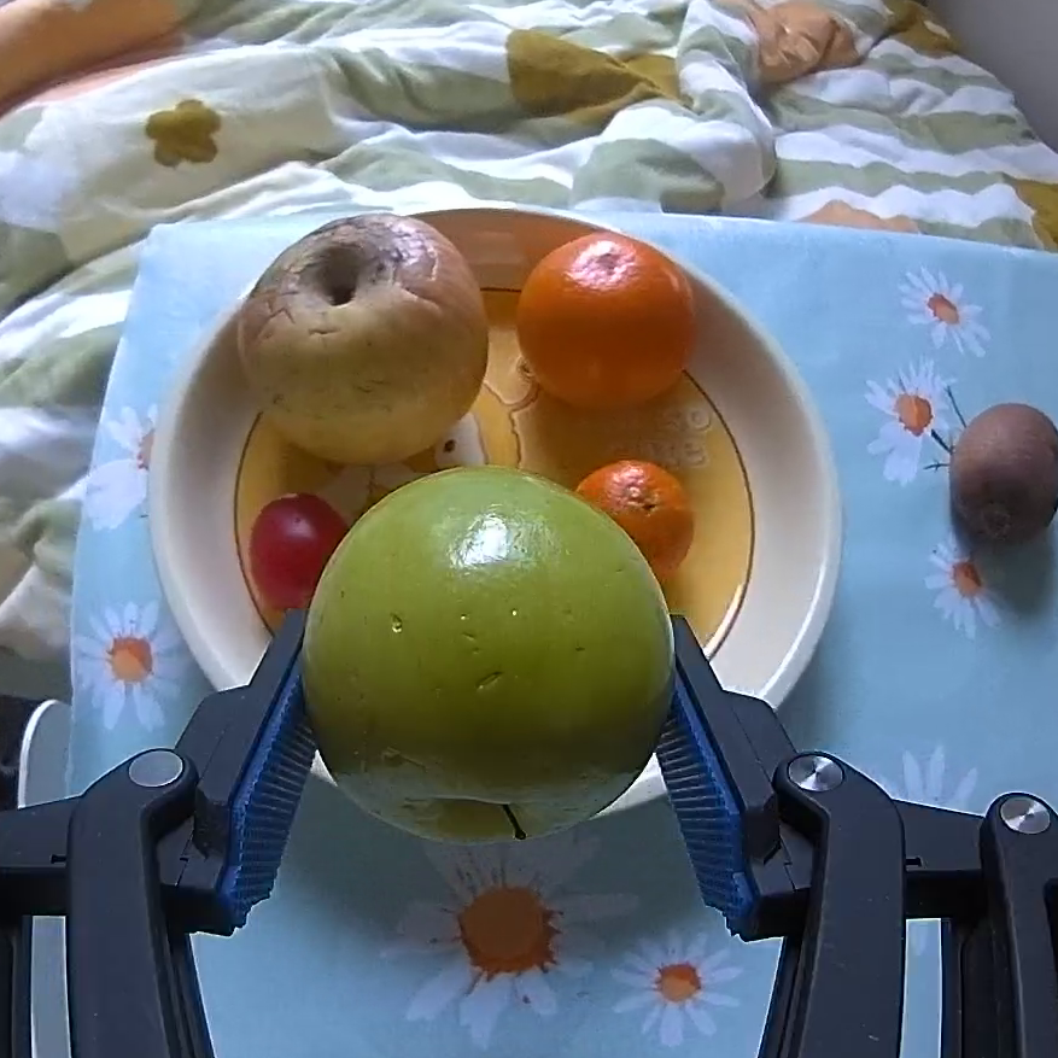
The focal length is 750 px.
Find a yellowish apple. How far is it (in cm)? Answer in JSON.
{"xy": [360, 351], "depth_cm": 18.0}
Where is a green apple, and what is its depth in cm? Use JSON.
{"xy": [489, 641], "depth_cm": 7.9}
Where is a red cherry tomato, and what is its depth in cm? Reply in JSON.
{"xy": [296, 537], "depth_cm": 18.9}
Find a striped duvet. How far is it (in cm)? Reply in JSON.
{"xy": [311, 64], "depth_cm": 59.0}
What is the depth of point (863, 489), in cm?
24.8
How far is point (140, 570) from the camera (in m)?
0.210
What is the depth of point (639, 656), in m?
0.087
